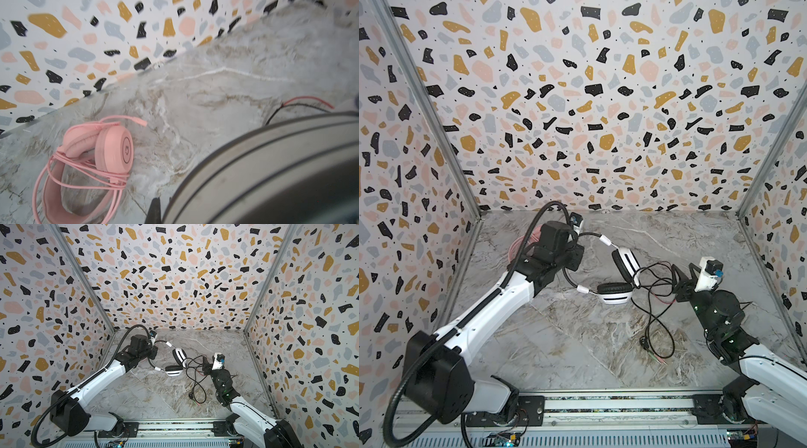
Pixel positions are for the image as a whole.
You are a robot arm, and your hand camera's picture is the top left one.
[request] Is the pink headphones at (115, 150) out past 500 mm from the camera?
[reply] No.
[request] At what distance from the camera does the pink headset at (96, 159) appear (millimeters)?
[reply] Around 242 mm.
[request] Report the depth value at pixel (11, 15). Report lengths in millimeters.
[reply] Roughly 268 mm from the viewpoint.
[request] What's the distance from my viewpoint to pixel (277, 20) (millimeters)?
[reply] About 549 mm from the camera.
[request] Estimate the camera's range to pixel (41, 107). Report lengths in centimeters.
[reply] Pixel (41, 107) sits about 41.2 cm away.
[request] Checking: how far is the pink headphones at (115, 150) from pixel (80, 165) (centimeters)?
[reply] Straight line: 7.3 cm.
